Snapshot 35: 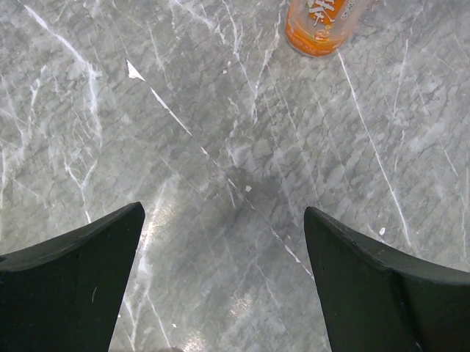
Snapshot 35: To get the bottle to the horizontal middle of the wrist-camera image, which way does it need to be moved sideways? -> Left
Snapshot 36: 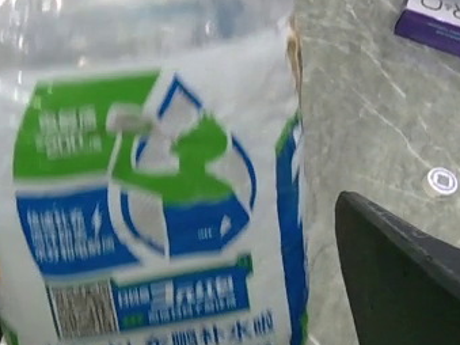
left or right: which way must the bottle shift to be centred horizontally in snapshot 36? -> Right
